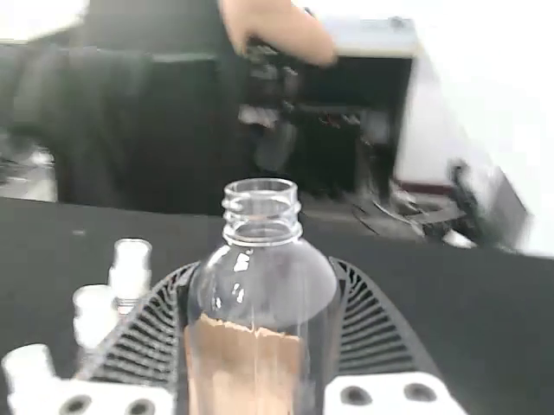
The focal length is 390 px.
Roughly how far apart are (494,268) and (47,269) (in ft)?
1.621

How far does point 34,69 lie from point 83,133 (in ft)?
0.389

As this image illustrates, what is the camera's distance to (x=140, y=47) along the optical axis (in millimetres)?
667

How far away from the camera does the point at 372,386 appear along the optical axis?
3.01 inches

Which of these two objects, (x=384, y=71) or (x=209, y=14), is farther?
(x=384, y=71)

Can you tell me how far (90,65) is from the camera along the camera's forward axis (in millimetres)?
615

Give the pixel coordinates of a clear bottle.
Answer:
(260, 260)

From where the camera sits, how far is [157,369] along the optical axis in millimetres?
85

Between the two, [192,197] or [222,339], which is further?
[192,197]

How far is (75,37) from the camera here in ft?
2.173

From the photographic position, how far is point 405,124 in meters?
1.792

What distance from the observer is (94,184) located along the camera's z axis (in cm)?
72.0

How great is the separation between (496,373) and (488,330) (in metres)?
0.043

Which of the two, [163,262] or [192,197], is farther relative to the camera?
[192,197]

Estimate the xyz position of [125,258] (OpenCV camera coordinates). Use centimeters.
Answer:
(-10.4, 3.9, 27.9)

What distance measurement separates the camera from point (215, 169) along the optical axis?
76.3 cm

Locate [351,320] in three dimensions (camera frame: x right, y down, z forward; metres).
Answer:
(0.020, 0.030, 0.100)

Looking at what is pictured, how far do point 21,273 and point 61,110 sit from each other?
302mm
